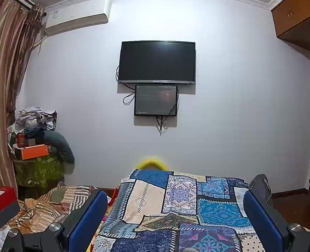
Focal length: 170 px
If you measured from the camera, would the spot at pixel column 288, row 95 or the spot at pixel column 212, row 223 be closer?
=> The spot at pixel column 212, row 223
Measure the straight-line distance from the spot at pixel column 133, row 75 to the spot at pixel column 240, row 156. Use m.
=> 1.37 m
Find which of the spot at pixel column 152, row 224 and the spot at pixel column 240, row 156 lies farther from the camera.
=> The spot at pixel column 240, row 156
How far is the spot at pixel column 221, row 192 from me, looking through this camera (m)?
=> 0.86 m
